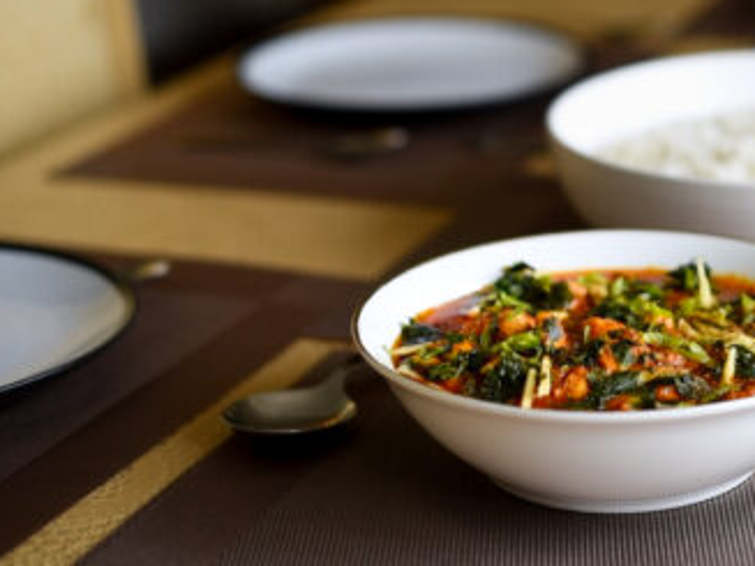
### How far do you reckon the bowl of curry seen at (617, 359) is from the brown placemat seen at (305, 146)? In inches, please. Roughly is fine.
20 inches

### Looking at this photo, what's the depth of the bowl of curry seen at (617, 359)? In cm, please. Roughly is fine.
86 centimetres

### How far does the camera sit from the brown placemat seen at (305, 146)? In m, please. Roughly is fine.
1.30 metres

